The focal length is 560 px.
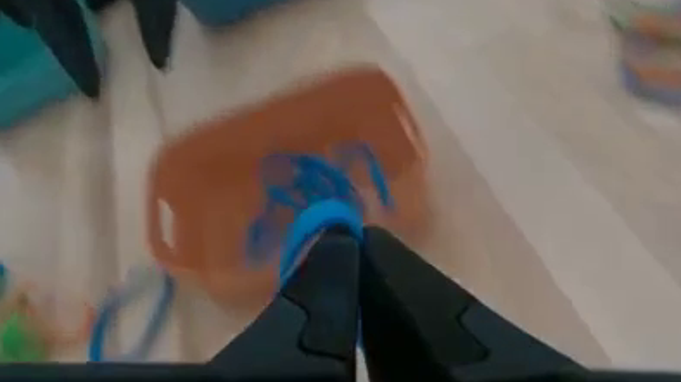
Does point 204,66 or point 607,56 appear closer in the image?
point 607,56

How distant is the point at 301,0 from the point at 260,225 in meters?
0.241

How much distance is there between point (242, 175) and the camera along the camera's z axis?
1.194ft

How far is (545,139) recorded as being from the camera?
335 millimetres

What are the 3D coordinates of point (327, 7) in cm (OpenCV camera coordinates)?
(-1.2, -15.8, 47.4)

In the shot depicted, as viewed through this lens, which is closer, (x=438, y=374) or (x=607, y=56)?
(x=438, y=374)

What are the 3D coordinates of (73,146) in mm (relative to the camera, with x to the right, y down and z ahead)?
(-226, -38, 459)

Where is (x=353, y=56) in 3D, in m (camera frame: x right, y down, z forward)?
(0.009, -0.104, 0.426)

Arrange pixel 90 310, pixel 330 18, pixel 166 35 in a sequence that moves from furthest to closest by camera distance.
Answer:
pixel 330 18
pixel 90 310
pixel 166 35

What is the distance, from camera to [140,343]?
32.7cm

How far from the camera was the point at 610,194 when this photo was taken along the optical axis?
30.2cm

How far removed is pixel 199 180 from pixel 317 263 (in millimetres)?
283

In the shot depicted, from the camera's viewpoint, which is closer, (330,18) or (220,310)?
(220,310)

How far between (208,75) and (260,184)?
0.149 meters

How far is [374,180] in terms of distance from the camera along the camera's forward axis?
1.130 ft

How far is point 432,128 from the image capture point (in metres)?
0.363

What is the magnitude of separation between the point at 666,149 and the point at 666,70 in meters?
0.061

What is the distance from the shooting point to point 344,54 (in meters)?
0.431

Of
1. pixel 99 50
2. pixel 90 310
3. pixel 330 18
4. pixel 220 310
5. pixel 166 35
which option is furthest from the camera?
pixel 99 50

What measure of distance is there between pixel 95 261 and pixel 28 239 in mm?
74

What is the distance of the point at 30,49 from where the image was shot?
1.812ft

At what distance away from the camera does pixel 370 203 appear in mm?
336

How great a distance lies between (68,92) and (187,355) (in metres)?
0.311
